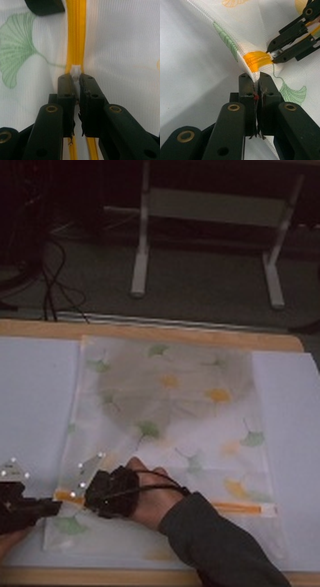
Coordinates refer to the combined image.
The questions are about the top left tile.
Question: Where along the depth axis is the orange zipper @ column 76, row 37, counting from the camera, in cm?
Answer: 10.6

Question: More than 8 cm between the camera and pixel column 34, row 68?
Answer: Yep.

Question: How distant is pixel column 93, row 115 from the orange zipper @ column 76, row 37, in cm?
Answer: 5.8

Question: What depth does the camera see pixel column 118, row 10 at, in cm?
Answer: 13.4

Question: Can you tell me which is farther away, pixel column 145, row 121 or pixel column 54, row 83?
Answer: pixel column 145, row 121

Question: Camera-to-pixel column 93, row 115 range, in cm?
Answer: 7.7

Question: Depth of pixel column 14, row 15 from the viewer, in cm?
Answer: 11.5

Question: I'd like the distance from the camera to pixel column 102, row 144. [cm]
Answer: 7.5

